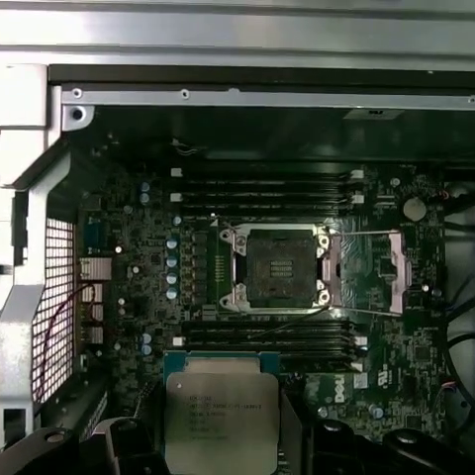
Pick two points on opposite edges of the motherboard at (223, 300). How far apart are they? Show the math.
Real size ≈ 30.0 cm
Edges: (82, 299), (442, 303)
Size in the image = √((442 - 82)² + (303 - 299)²) = 360 px
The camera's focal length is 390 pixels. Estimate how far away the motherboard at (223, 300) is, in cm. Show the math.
Distance = focal length × real size / size in the image = 390 × 30.0 / 360 = 32.5 cm
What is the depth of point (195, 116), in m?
0.205
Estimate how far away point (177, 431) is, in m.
0.147
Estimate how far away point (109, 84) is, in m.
0.180
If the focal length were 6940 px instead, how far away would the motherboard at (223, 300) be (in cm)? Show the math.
Distance = focal length × real size / size in the image = 6940 × 30.0 / 360 = 578.3 cm
